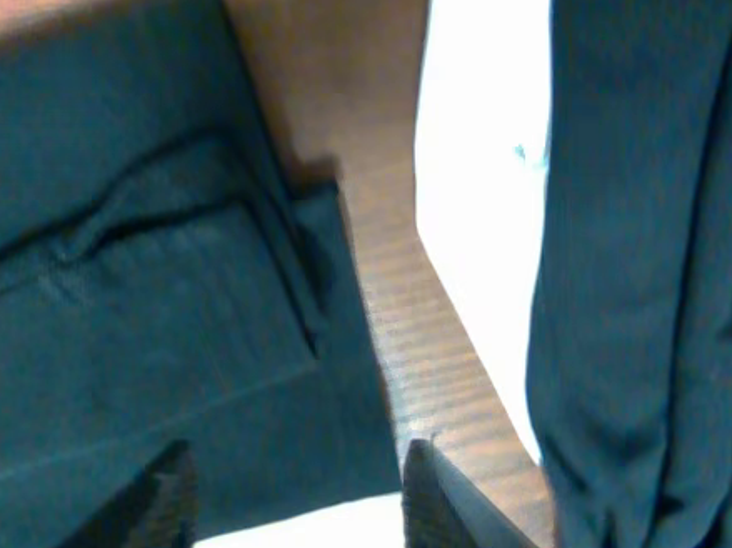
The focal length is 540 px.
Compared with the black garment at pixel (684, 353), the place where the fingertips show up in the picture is lower.
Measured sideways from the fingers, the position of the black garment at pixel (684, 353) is 4.5 inches right.
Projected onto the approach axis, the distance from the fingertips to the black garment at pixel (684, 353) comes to 2.6 inches.
